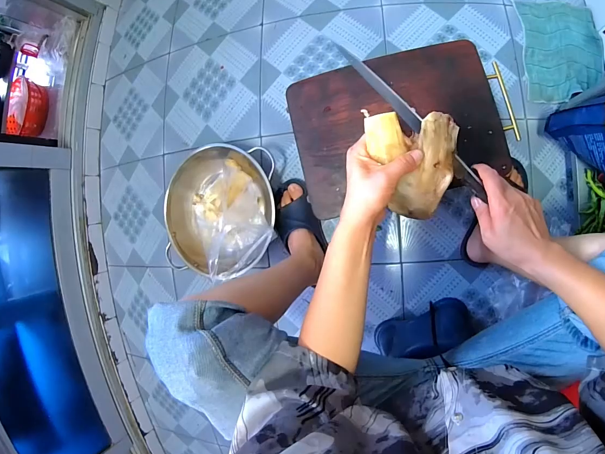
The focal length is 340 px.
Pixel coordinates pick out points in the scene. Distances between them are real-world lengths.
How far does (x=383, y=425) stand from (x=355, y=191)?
0.263 m

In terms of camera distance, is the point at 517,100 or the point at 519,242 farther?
the point at 517,100

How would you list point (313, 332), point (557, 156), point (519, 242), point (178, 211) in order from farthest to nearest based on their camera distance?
point (178, 211)
point (557, 156)
point (313, 332)
point (519, 242)

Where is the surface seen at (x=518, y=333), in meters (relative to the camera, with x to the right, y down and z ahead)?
(0.291, 0.152, 0.374)

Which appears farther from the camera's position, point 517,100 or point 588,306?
point 517,100

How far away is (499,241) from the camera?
1.063 feet

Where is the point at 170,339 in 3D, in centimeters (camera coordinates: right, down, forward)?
(-15.4, 12.4, 34.2)

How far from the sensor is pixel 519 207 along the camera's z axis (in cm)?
31.4

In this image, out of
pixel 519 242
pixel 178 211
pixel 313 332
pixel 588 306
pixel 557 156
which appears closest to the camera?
pixel 588 306

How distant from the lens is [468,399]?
28.2 centimetres

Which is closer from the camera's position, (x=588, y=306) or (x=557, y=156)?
(x=588, y=306)

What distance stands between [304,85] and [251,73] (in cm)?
27.3

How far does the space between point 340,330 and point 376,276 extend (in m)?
0.364

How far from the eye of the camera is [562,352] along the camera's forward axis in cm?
30.7

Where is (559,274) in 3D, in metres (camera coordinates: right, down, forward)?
(0.271, 0.054, 0.277)

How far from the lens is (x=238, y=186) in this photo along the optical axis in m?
0.762

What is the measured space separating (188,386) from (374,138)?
0.352 meters

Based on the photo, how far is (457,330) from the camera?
1.942 feet

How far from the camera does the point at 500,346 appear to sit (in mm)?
389

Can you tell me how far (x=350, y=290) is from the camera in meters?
0.387

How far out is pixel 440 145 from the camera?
1.143 ft

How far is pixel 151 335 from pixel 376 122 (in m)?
0.361

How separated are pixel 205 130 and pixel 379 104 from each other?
478 millimetres
